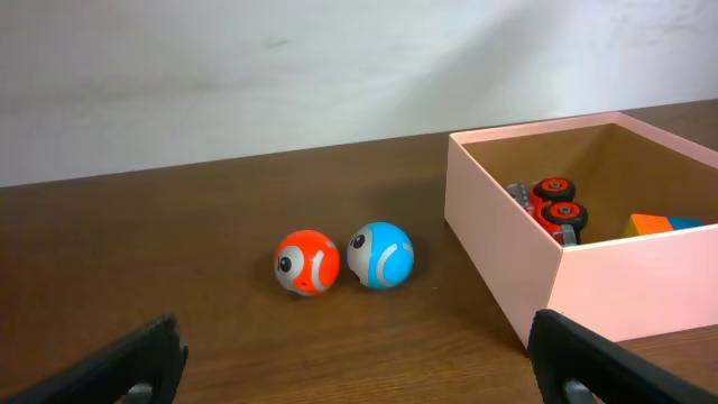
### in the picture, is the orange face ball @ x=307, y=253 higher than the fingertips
yes

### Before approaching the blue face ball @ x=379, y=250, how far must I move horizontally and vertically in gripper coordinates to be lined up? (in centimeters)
right by 1.6 cm and down by 9.6 cm

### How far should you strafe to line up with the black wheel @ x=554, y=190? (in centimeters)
right by 17.7 cm

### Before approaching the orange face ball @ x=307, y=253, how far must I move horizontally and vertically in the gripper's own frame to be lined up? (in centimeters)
left by 4.3 cm and down by 9.9 cm

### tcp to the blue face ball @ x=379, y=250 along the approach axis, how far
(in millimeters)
183 mm

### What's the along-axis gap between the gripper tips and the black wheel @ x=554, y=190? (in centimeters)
23.2 cm

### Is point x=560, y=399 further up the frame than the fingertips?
no

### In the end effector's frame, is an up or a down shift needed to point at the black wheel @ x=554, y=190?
down

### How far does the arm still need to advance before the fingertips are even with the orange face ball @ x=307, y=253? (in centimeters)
18.4 cm

